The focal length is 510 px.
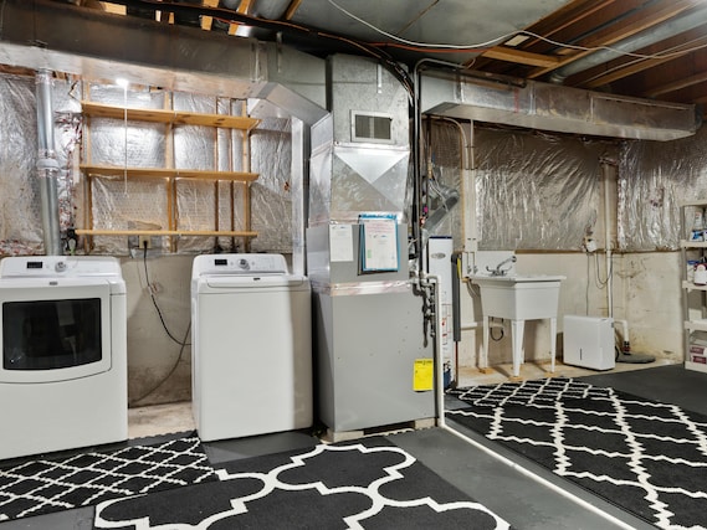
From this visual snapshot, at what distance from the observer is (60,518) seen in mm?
2144

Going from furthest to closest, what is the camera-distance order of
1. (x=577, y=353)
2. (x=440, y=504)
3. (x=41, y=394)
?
(x=577, y=353)
(x=41, y=394)
(x=440, y=504)

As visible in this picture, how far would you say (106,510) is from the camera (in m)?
2.19

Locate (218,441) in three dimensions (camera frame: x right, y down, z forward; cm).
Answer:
(-80, 104, 301)

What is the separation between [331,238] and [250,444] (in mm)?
1298

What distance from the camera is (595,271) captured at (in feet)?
17.8

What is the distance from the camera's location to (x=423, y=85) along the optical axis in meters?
3.33

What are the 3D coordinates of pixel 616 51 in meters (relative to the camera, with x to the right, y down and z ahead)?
(1.73, -1.40, 3.32)

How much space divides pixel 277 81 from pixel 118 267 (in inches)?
65.4

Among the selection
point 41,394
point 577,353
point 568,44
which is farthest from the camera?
point 577,353

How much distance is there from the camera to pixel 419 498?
88.6 inches

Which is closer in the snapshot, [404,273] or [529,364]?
[404,273]

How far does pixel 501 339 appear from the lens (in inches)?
193

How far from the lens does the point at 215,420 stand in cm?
297

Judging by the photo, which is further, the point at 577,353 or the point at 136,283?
the point at 577,353

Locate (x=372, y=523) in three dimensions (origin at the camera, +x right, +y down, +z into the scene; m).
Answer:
(0.08, 1.04, 2.05)

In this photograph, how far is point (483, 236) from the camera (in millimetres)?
4872

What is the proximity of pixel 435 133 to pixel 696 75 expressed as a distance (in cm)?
204

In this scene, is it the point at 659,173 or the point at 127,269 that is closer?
the point at 127,269

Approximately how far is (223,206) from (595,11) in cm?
283

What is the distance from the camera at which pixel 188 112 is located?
365 centimetres

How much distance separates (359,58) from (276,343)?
1813mm

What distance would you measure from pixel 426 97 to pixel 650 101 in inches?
86.4
